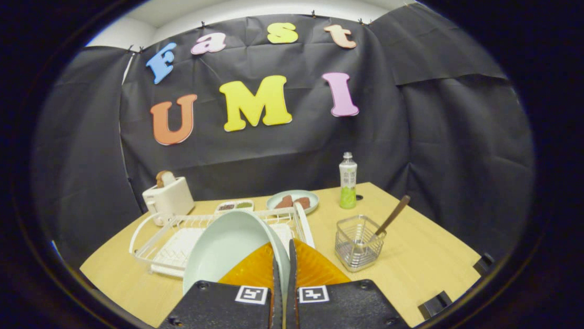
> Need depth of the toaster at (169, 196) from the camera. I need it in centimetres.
47.5 centimetres
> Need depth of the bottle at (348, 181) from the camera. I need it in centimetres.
55.0 centimetres
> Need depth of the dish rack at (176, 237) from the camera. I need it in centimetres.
38.9 centimetres
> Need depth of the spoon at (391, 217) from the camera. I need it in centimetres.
26.0 centimetres
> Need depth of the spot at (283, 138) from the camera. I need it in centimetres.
82.5 centimetres
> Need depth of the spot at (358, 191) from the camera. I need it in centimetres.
72.9 centimetres
